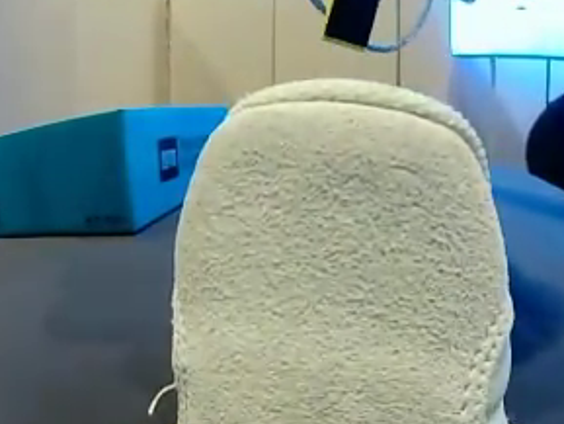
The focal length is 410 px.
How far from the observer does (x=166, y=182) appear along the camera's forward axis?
533 mm

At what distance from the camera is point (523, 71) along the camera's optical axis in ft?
5.943

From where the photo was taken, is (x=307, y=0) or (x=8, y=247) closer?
(x=8, y=247)

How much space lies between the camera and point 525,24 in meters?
1.421

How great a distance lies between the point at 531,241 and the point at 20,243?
0.611 m

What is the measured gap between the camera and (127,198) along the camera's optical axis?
0.446 meters

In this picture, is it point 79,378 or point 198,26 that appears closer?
point 79,378

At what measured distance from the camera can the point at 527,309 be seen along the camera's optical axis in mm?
234

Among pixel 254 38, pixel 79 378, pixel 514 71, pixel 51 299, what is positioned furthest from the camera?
pixel 254 38

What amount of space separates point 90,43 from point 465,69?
223.0cm

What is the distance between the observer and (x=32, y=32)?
6.247 feet

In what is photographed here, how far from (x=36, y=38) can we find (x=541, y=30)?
100.74 inches

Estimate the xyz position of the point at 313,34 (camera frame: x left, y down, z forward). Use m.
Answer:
(-0.154, -1.082, 2.342)

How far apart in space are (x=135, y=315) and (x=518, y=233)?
0.384 metres

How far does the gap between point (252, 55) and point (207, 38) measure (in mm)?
385

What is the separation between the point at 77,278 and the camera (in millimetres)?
332

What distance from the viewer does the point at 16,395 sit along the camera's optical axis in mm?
173

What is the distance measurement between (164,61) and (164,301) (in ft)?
9.473

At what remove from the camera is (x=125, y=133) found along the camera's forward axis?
0.430m

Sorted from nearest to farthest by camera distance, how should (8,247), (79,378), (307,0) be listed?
(79,378)
(8,247)
(307,0)

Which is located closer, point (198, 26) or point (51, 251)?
point (51, 251)

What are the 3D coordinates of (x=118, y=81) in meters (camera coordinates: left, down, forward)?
(1.106, -0.886, 2.515)

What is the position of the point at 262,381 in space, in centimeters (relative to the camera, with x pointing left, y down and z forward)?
(0.3, 2.4, 5.6)
